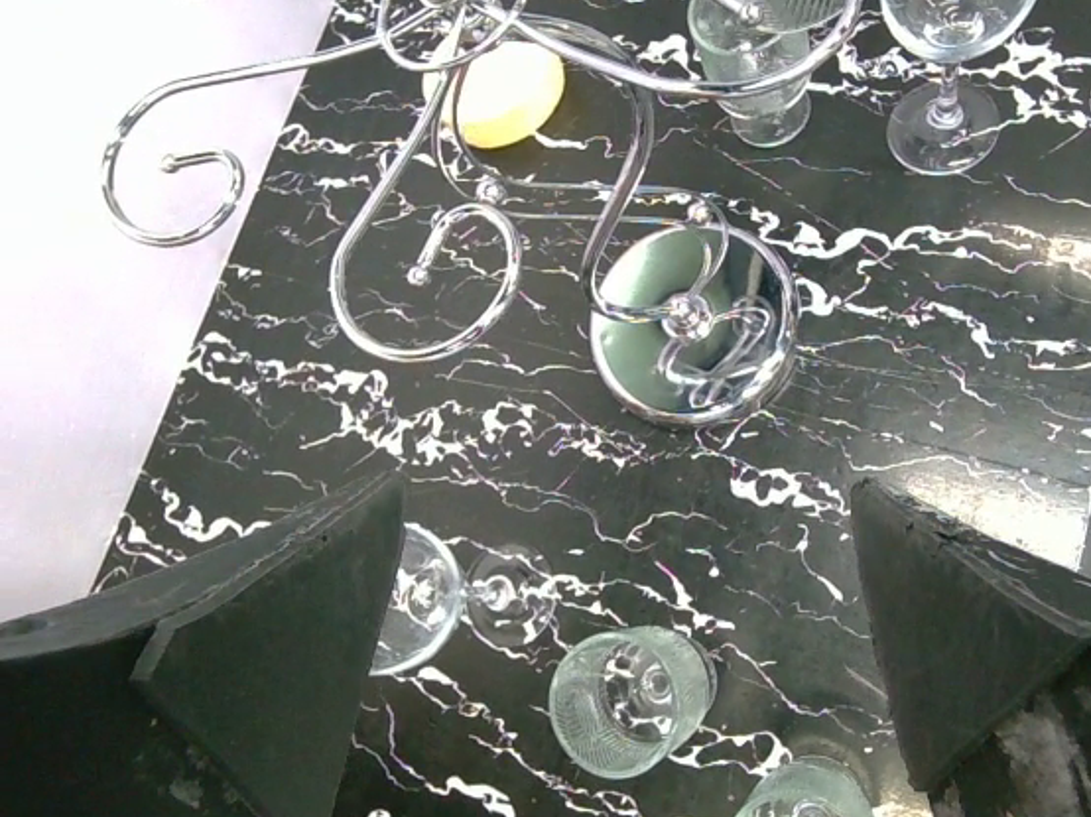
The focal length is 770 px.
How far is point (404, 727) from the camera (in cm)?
52.9
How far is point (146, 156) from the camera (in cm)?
60.4
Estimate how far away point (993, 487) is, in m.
0.451
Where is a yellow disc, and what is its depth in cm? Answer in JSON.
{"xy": [514, 85], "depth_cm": 59.1}
